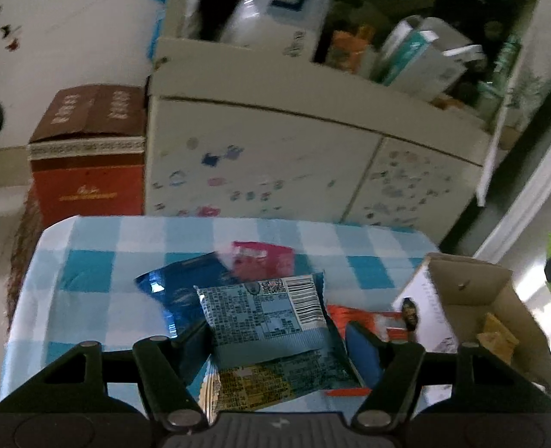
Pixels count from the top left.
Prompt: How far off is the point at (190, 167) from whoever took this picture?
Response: 0.334 metres

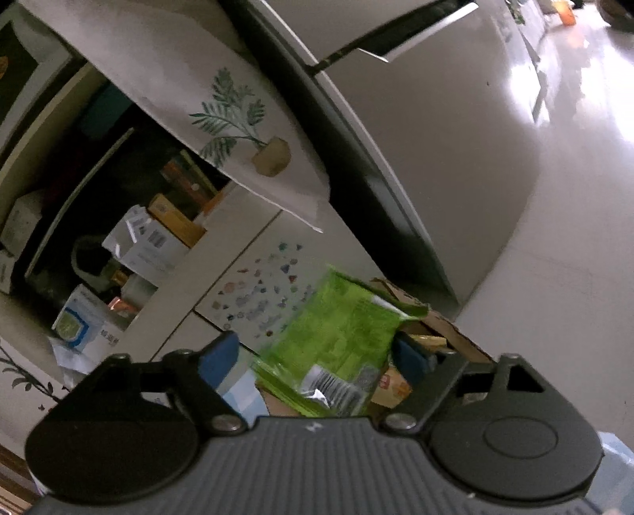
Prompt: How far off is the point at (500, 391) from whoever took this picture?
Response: 0.060 metres

